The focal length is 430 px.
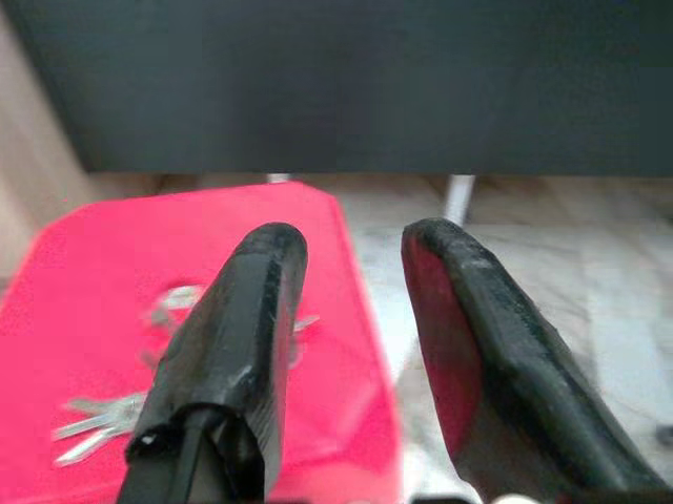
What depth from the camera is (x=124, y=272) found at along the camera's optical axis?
0.34 m

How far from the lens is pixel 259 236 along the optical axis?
8.3cm

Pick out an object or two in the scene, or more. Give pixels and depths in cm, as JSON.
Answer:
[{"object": "keys", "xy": [181, 298], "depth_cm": 31.9}]

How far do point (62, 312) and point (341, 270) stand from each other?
21.1 cm

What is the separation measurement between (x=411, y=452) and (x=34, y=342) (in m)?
0.55

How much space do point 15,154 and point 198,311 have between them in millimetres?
814

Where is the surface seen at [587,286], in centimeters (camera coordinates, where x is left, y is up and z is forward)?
(-53.0, -8.3, 88.8)

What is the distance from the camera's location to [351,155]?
0.83 meters

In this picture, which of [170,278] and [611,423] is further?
[170,278]

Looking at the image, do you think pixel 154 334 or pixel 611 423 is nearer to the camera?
pixel 611 423

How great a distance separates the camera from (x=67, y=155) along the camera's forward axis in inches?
31.84

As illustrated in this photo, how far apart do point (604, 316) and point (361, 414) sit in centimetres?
78.0

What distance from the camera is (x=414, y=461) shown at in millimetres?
644

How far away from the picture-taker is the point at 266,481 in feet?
0.23

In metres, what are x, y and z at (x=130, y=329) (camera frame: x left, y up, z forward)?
(0.146, -0.059, 0.302)

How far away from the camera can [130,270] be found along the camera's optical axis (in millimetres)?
343

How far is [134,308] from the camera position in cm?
31.5

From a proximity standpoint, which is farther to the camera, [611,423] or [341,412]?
[341,412]
